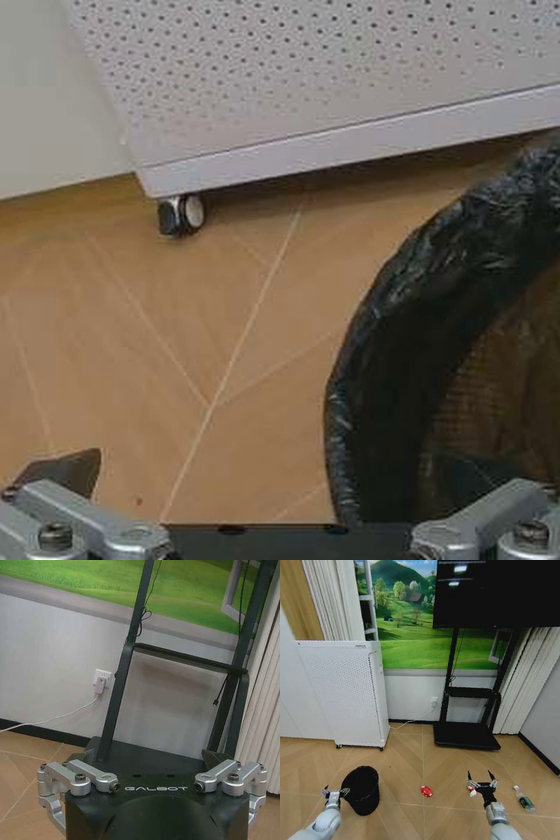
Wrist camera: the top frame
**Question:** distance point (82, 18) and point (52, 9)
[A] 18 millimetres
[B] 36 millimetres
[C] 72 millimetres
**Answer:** [C]

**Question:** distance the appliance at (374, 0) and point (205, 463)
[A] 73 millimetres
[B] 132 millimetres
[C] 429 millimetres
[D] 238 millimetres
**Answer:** [C]

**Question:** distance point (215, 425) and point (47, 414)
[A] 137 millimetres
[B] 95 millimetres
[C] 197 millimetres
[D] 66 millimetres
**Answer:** [C]

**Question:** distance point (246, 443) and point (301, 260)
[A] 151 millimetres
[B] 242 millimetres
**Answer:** [B]

